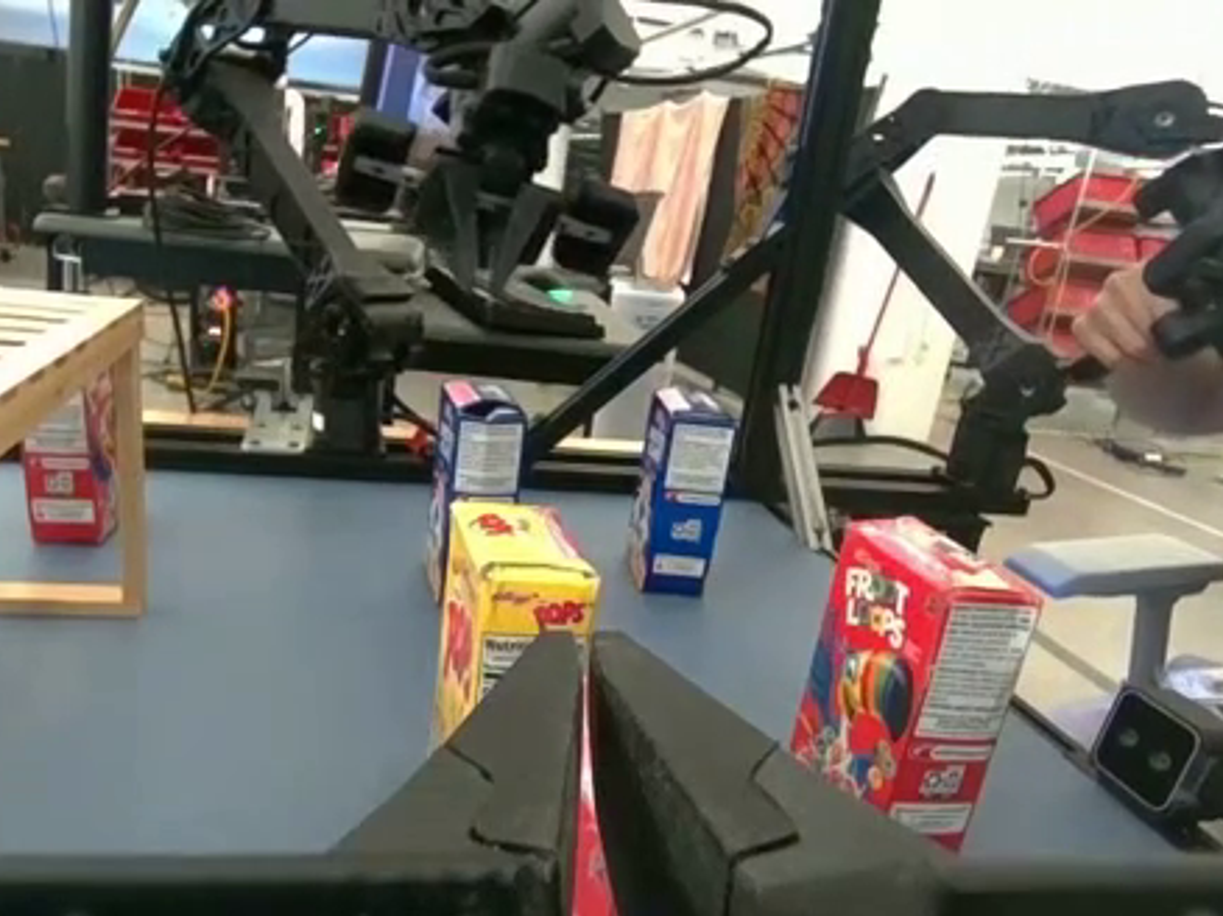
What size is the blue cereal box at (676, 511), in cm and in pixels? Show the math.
Physical size ≈ 13.4 cm
Opposite edges: (662, 591), (698, 393)
Size in pixels = √((698 - 662)² + (591 - 393)²) = 201 px
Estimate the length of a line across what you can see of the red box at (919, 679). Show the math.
Physical size ≈ 7.9 cm
Opposite edges: (818, 645), (1006, 708)
Size in pixels = √((1006 - 818)² + (708 - 645)²) = 198 px
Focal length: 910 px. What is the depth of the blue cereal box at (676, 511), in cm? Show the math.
Distance from the camera = focal length × physical size / size in pixels = 910 × 13.4 / 201 = 60.7 cm
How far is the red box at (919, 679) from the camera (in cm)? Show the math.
Distance from the camera = focal length × physical size / size in pixels = 910 × 7.9 / 198 = 36.3 cm
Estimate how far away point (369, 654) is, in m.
0.496
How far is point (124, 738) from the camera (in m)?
0.401
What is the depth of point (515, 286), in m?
1.465
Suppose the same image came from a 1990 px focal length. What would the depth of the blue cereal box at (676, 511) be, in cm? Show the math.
Distance from the camera = focal length × physical size / size in pixels = 1990 × 13.4 / 201 = 132.7 cm
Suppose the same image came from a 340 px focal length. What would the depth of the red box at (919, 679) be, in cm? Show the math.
Distance from the camera = focal length × physical size / size in pixels = 340 × 7.9 / 198 = 13.6 cm
